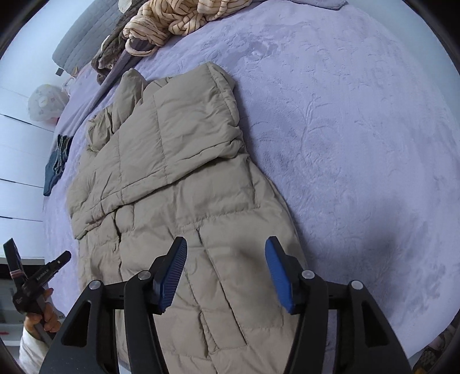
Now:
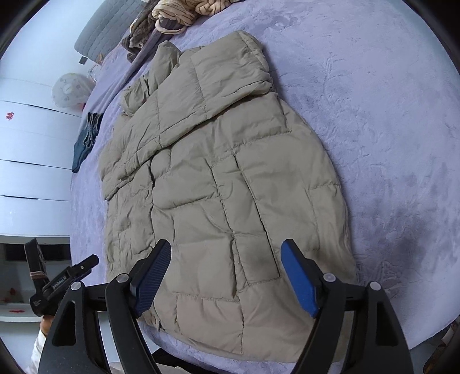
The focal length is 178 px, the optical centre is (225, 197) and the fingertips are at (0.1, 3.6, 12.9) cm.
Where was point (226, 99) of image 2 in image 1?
[188, 163]
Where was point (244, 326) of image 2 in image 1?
out of view
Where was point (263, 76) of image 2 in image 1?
[231, 134]
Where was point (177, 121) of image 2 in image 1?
[137, 179]
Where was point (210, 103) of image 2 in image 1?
[171, 164]
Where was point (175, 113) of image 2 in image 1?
[135, 169]
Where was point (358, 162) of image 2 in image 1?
[331, 237]
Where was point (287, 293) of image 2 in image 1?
[254, 357]
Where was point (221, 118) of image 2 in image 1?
[183, 184]
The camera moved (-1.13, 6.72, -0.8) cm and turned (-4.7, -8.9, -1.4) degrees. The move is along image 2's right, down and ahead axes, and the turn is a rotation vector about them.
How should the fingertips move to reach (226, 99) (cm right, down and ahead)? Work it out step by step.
In image 1: (188, 163)
Lens distortion: too large to triangulate
Depth ≈ 20.0 cm
Right of the camera ≈ 0.1 cm
Down from the camera ≈ -12.4 cm
From the fingertips = (right, down, depth) - fingertips = (0.1, -12.4, 20.0) - (0.1, 3.6, 12.9) = (0.0, -16.0, 7.1) cm
If I closed now, would that point be between the fingertips? no
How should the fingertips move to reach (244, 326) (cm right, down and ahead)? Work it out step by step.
In image 1: out of view, so can't triangulate
Depth ≈ 15.3 cm
Right of the camera ≈ 2.1 cm
Down from the camera ≈ 13.9 cm
From the fingertips = (right, down, depth) - fingertips = (2.1, 13.9, 15.3) - (0.1, 3.6, 12.9) = (2.0, 10.3, 2.4) cm
If I closed now, would that point be between the fingertips? no
